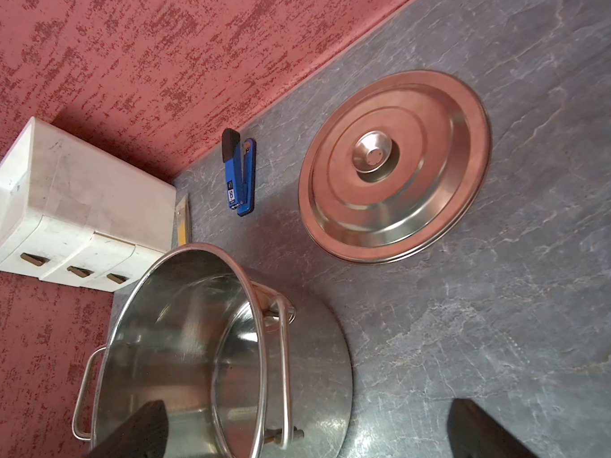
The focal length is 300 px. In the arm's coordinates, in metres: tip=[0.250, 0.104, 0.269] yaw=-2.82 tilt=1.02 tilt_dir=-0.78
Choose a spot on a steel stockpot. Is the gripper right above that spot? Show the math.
Steel stockpot: pixel (250, 376)
Spot straight below the gripper: (465, 395)
Gap right in the image: about -0.278 m
Gap up in the image: about 0.016 m
Image right, in the arm's axes = (cos(yaw), sin(yaw)) = (cos(-2.82), sin(-2.82)) = (-0.949, -0.316)
Image up, in the arm's axes = (-sin(yaw), cos(yaw)) = (0.316, -0.949)
Move = gap right * image right + gap up * image up = -0.278 * (-0.949, -0.316) + 0.016 * (0.316, -0.949) = (0.269, 0.073) m
New position = tip + move = (0.250, 0.104) + (0.269, 0.073) = (0.519, 0.177) m
Distance to move = sqrt(0.269^2 + 0.073^2) = 0.279 m
Lined up (within 0.02 m)? 0.279 >= 0.02, so no
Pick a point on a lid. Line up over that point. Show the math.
Lid: pixel (399, 152)
Spot straight below the gripper: (465, 395)
Gap right in the image: about -0.024 m
Gap up in the image: about 0.261 m
Image right, in the arm's axes = (cos(yaw), sin(yaw)) = (cos(-2.82), sin(-2.82)) = (-0.949, -0.316)
Image up, in the arm's axes = (-sin(yaw), cos(yaw)) = (0.316, -0.949)
Move = gap right * image right + gap up * image up = -0.024 * (-0.949, -0.316) + 0.261 * (0.316, -0.949) = (0.105, -0.240) m
New position = tip + move = (0.250, 0.104) + (0.105, -0.240) = (0.355, -0.136) m
Distance to move = sqrt(0.105^2 + (-0.240)^2) = 0.262 m
Lined up before moving (within 0.02 m)? 0.262 >= 0.02, so no
